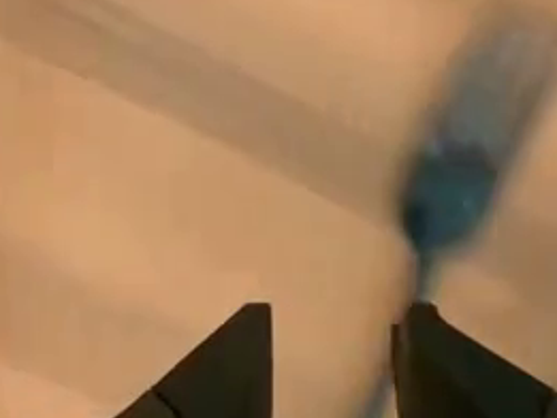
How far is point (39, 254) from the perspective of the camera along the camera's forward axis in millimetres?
191

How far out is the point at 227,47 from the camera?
0.174 m

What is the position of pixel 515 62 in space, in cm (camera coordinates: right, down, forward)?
(5.9, -3.7, 17.4)

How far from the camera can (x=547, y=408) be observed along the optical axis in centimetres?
7.1

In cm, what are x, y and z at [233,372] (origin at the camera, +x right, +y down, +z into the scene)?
(-0.5, 1.9, 7.8)

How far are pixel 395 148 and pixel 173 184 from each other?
2.35 inches

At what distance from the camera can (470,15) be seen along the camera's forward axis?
171 mm

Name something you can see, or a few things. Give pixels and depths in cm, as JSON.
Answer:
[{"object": "dark fork", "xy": [451, 150], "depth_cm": 18.1}]

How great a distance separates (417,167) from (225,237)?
5.5cm

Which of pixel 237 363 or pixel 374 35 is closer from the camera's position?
pixel 237 363

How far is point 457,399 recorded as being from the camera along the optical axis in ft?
0.245

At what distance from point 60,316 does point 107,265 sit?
22 millimetres

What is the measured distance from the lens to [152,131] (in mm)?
181

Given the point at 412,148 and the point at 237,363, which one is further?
the point at 412,148

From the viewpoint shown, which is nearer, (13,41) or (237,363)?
(237,363)

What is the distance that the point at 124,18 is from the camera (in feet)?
0.564

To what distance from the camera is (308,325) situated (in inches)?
7.70

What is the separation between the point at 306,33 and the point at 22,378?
5.08 inches
